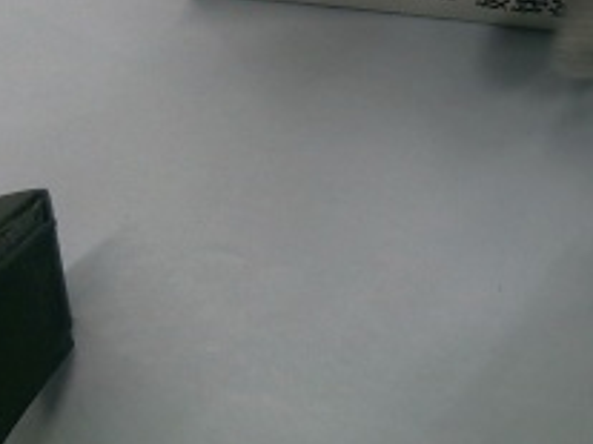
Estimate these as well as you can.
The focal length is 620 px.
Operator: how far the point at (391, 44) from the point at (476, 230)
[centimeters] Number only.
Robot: 3.9
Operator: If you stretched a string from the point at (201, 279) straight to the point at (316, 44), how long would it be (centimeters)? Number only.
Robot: 4.9
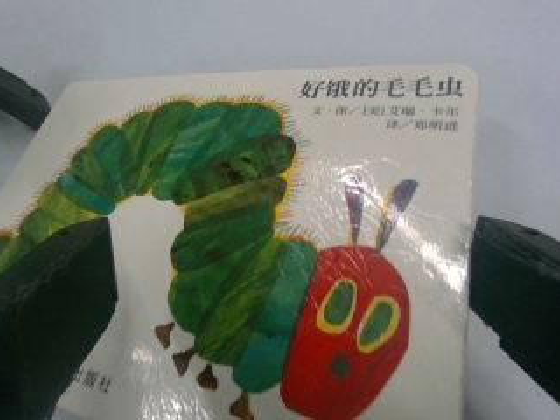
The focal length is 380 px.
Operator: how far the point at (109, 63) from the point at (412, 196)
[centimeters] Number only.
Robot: 18.4
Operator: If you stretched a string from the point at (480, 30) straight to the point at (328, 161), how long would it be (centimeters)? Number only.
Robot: 11.7
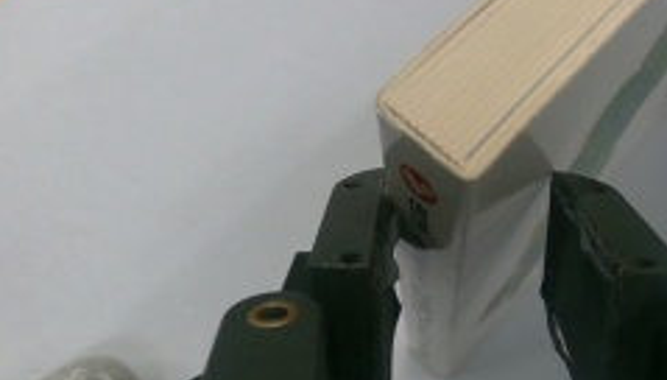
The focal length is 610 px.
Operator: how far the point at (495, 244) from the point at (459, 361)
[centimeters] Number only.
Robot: 7.9
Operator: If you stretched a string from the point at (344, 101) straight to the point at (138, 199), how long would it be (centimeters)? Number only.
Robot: 8.3
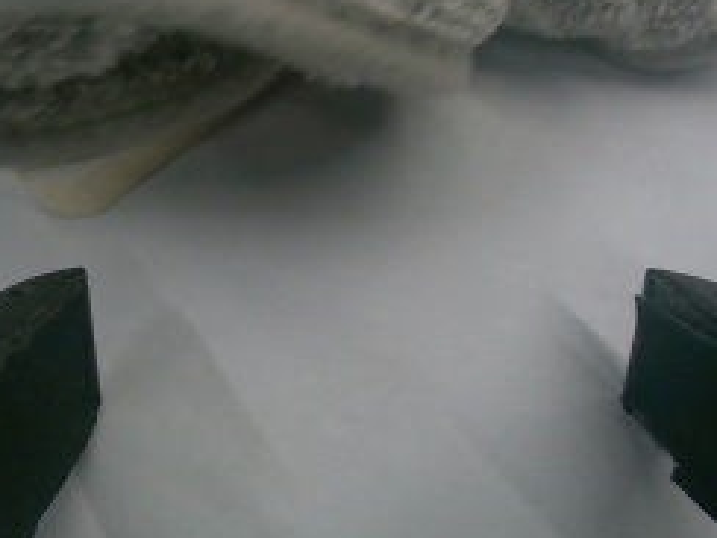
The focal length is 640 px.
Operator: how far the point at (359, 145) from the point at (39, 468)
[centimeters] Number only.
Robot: 8.1
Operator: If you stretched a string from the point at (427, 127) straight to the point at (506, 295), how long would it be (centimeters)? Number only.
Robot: 3.8
